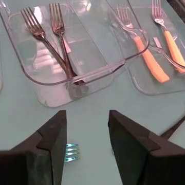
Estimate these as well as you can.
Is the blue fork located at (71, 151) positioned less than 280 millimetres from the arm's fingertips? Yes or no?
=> yes
